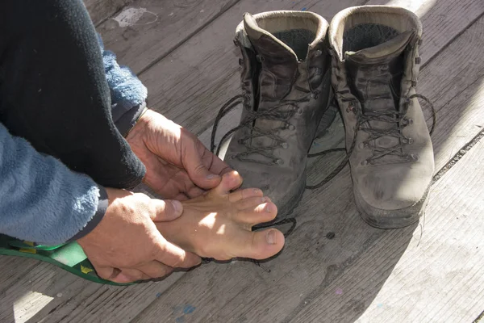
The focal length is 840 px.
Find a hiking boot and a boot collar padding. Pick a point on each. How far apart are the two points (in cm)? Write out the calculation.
Hiking boot: at (381, 112), depth ≈ 114.9 cm
Boot collar padding: at (371, 17), depth ≈ 115.6 cm
Offset across the image ≈ 13.2 cm
Depth offset = 115.6 - 114.9 = 0.7 cm
Total distance = √(offset across the image² + depth offset²) = √(13.2² + 0.7²) = 13.2 cm
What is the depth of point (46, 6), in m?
0.891
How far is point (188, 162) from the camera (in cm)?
114.3
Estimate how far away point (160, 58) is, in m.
1.386
